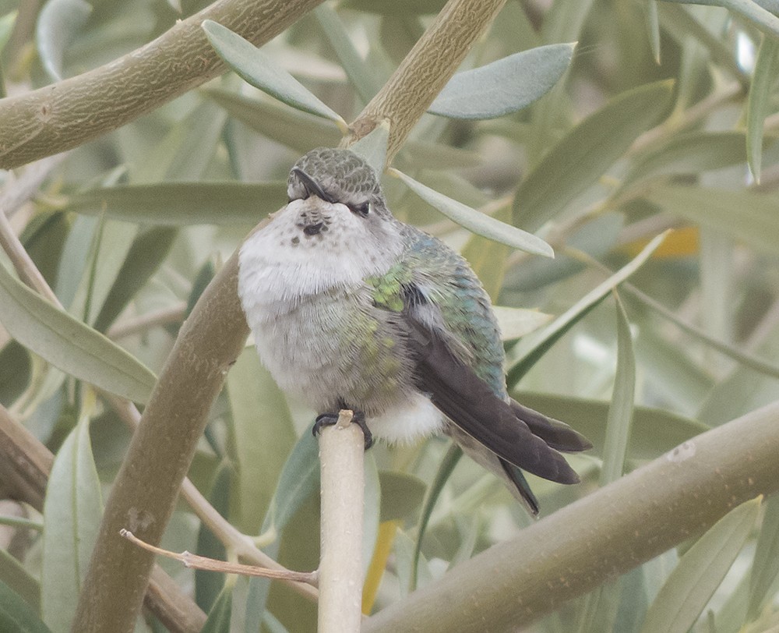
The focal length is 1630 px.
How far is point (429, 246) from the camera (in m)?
0.247
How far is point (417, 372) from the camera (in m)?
0.232
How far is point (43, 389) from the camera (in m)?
0.255
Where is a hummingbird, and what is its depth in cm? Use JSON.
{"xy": [387, 325], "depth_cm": 22.8}
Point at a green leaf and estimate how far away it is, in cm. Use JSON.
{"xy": [183, 202], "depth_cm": 25.3}
